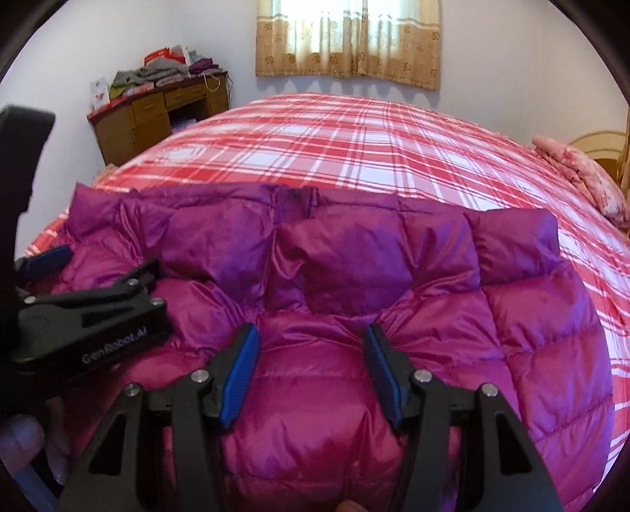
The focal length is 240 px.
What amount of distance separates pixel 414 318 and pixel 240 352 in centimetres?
7.9

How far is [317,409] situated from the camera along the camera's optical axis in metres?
0.078

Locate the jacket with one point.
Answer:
[512, 335]

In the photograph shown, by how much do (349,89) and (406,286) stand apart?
6.919 feet

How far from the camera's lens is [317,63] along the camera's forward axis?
4.630 feet

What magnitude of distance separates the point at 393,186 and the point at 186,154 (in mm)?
341

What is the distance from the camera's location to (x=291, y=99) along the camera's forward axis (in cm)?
81.4

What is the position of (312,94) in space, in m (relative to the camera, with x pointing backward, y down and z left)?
(-0.939, -0.831, -0.021)

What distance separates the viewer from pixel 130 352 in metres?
0.081

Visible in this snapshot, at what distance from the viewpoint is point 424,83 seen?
1.285 m

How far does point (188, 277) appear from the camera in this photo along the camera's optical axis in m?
0.124

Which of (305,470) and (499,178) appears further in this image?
(499,178)

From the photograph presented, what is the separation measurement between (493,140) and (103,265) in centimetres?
102.0

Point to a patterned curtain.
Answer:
(347,43)

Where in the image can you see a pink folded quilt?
[583, 173]

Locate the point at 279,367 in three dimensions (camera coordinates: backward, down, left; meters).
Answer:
(-0.100, 0.043, 0.012)

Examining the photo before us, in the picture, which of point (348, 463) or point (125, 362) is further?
point (125, 362)

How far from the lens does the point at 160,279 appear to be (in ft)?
0.431

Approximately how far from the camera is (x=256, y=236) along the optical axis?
12.8 centimetres

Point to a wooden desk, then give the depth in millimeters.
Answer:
(158, 106), 1126 millimeters

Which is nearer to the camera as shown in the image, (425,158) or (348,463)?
(348,463)
